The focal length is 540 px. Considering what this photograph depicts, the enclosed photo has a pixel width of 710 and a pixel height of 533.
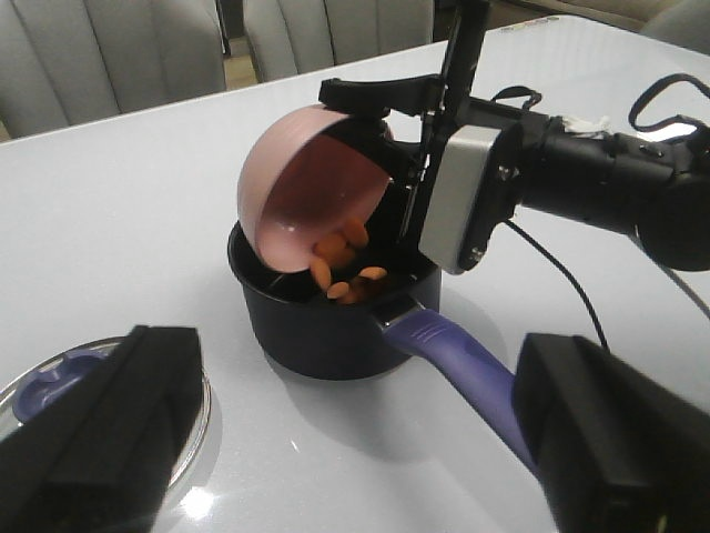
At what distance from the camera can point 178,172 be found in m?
0.683

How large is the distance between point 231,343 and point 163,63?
968 millimetres

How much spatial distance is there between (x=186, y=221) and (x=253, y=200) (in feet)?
0.909

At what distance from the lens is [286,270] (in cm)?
39.7

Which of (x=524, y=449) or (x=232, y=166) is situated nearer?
(x=524, y=449)

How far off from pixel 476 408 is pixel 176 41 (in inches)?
44.98

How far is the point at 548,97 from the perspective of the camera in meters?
0.800

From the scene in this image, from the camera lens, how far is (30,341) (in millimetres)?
464

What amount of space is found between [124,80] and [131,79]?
15 millimetres

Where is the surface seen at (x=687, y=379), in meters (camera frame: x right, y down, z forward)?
(0.237, 0.098, 0.393)

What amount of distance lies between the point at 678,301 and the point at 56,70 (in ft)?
3.933

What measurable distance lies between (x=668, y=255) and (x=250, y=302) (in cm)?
27.1

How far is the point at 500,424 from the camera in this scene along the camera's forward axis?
261 millimetres

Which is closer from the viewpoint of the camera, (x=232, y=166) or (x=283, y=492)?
(x=283, y=492)

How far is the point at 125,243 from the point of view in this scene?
0.568 meters

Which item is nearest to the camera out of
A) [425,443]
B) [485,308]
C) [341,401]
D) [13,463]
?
[13,463]

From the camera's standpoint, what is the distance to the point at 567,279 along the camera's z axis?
484mm

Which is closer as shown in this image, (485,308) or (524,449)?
(524,449)

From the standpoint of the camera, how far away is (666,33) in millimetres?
969

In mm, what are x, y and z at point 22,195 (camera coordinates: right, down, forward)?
(-401, -55, 659)

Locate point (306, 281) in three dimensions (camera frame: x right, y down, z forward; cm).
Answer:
(-4.5, 3.6, 49.9)

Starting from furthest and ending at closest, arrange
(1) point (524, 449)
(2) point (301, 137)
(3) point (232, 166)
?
1. (3) point (232, 166)
2. (2) point (301, 137)
3. (1) point (524, 449)

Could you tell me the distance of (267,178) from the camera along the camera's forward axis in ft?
1.103
